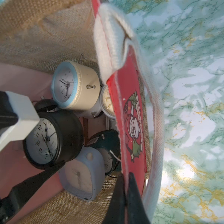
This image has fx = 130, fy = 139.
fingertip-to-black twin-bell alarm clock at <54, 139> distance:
131 mm
